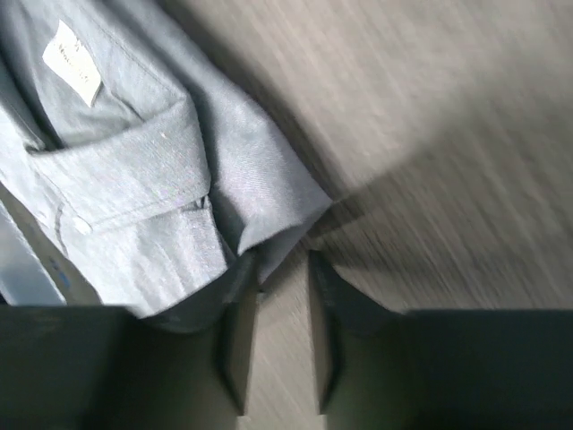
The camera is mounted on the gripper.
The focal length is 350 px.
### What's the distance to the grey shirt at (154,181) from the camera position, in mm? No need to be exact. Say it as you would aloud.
one hundred fifty-one millimetres

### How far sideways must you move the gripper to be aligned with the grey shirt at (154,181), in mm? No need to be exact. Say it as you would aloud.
fifty-five millimetres to the left

